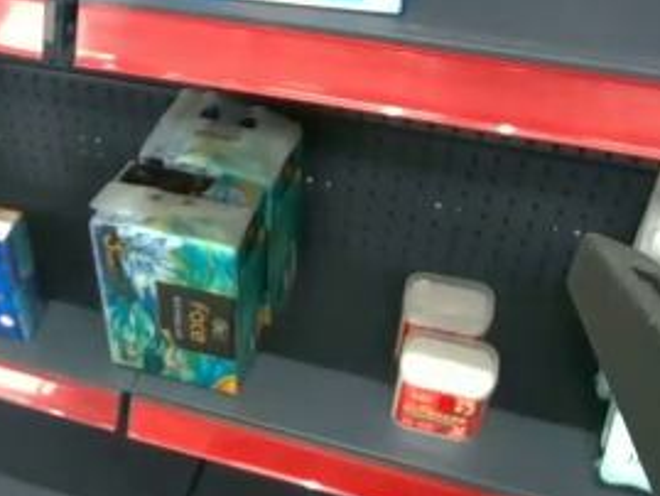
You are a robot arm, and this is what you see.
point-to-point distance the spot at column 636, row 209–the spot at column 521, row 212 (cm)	10.2
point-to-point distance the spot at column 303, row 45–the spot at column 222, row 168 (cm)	24.4
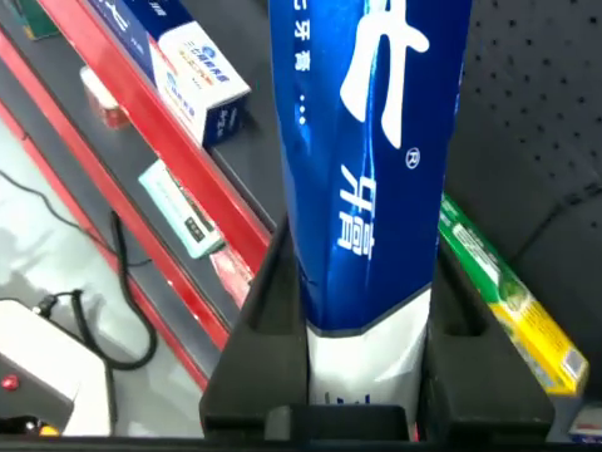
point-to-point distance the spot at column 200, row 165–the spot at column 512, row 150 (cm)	33.8
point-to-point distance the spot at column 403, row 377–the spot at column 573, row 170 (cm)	44.1
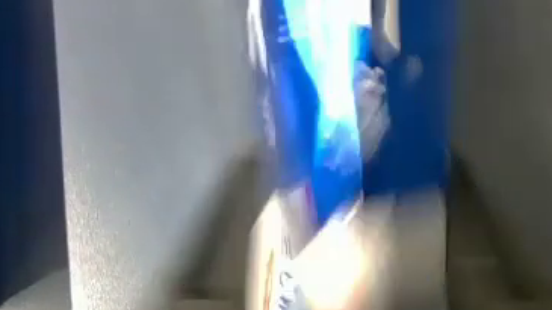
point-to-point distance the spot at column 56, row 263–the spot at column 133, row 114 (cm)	5.5
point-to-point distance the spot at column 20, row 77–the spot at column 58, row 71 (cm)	1.2
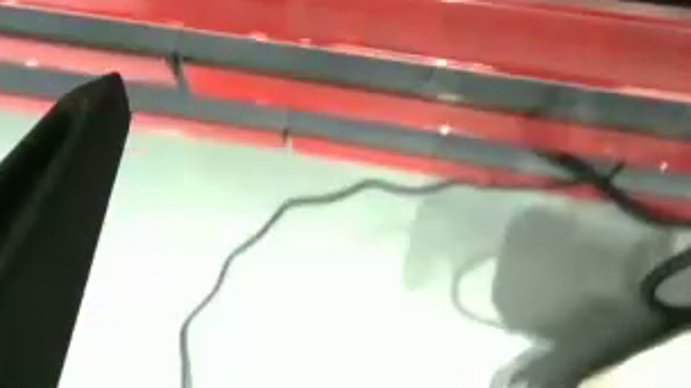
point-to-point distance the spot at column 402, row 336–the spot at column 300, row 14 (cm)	93.8
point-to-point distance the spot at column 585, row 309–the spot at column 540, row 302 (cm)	6.3
